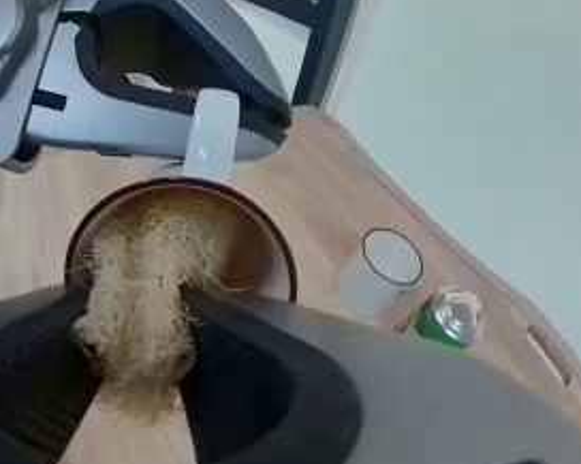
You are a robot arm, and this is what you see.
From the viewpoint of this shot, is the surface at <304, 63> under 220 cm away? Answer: Yes
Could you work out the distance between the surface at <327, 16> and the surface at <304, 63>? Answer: Estimated: 18.7 cm.
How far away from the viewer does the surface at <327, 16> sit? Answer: The depth is 91.7 cm.
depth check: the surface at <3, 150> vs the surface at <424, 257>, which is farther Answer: My answer is the surface at <424, 257>.
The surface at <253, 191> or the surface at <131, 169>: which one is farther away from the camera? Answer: The surface at <253, 191> lies farther out.
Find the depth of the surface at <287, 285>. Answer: That's 11.4 cm.
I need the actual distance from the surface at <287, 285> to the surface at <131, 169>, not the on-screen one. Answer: I'd say 43.1 cm.
